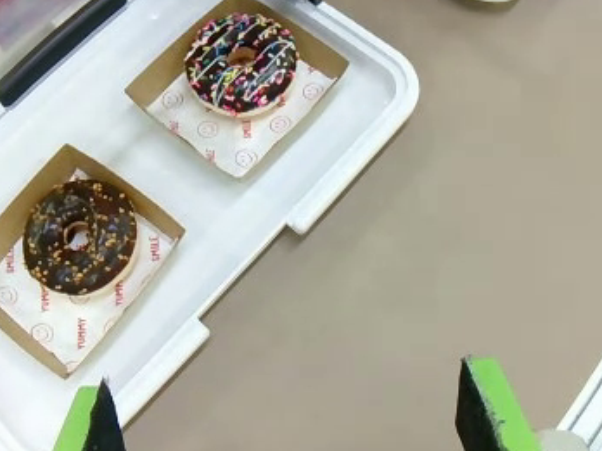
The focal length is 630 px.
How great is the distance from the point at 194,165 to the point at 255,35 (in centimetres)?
11.9

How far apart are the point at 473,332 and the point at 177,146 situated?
0.926ft

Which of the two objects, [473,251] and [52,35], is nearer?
[52,35]

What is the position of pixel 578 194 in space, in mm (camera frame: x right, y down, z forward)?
(244, -25, 514)

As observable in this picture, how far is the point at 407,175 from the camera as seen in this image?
1.691 feet

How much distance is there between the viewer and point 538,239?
50.0 centimetres

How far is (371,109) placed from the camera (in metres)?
0.519

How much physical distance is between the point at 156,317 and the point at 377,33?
32.3 cm

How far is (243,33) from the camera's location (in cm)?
50.2

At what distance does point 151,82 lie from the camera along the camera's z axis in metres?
0.504

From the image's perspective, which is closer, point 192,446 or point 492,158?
point 192,446

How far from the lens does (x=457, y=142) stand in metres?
0.526

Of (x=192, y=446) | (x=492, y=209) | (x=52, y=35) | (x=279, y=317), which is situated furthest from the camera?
(x=492, y=209)

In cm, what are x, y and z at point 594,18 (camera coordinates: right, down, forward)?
(30.8, -21.2, 57.9)

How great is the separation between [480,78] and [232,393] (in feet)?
1.146

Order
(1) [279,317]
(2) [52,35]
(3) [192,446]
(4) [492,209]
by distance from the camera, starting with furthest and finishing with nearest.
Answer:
1. (4) [492,209]
2. (1) [279,317]
3. (3) [192,446]
4. (2) [52,35]

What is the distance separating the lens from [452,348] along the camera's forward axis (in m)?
0.470

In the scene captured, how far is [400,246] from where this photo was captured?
1.625ft

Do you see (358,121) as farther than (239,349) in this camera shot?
Yes

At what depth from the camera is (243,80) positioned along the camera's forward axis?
49.4 cm

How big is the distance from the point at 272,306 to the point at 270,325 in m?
0.015

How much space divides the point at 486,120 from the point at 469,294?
0.160 meters

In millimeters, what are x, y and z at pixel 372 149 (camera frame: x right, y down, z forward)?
(57, -60, 492)
